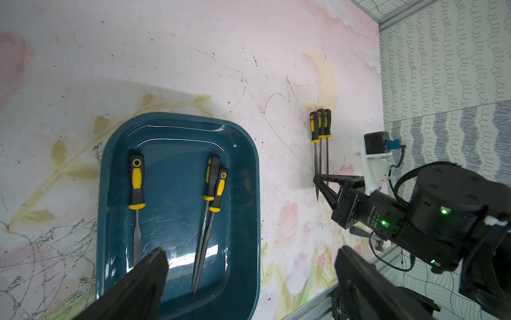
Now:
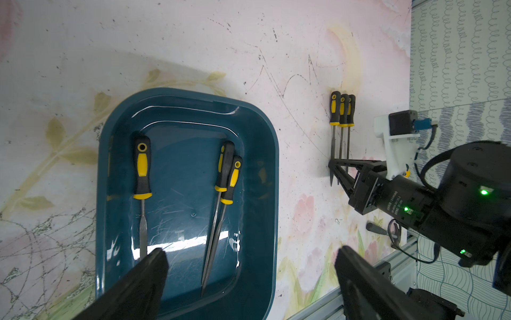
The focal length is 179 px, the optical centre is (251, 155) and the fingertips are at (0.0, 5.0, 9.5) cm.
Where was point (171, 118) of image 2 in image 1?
[163, 136]
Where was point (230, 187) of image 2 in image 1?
[217, 196]
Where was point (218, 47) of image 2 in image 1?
[204, 72]
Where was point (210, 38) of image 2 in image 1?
[197, 66]
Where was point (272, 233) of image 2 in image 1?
[256, 236]
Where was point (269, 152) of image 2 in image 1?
[251, 163]
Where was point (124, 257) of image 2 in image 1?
[119, 264]
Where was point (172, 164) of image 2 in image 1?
[164, 177]
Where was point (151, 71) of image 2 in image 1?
[145, 96]
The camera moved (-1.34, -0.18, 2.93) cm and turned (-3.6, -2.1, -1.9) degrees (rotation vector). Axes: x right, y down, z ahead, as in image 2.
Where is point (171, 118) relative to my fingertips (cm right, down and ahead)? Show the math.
Same point in image 1: (163, 136)
Lens distortion: small
With the camera's turn undone = (163, 136) rotated by (3.6, 2.1, 1.9) degrees = (171, 122)
Parallax in y = 122 - 118 = 4 px, too small to triangulate
Depth by eye ≈ 20.6 cm
Right of the camera ≈ -9.2 cm
Down from the camera ≈ -4.0 cm
From the fingertips = (right, down, depth) - fingertips = (-9.2, -4.0, 20.6) - (0.0, 5.0, 9.5) = (-9.2, -9.0, 11.1) cm
Between the fingers? no
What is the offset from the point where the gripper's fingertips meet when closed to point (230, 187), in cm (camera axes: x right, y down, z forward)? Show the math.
Same point in image 1: (217, 196)
Lens distortion: small
With the camera's turn undone = (217, 196) rotated by (3.6, 2.1, 1.9) degrees = (223, 183)
Parallax in x = 223 - 230 = -7 px, too small to triangulate
Depth by eye ≈ 23.5 cm
Right of the camera ≈ -2.8 cm
Down from the camera ≈ 3.9 cm
From the fingertips = (right, down, depth) - fingertips = (-2.8, 3.9, 23.5) - (0.0, 5.0, 9.5) = (-2.8, -1.1, 14.0) cm
Between the fingers? no
